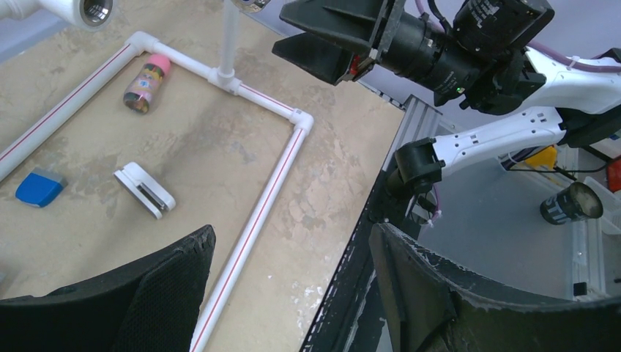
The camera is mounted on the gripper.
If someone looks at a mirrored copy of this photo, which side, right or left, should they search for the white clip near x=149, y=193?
right
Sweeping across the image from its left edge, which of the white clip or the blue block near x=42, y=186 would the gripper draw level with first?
the blue block
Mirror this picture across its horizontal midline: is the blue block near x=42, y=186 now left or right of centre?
left
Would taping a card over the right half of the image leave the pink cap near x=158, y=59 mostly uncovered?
yes
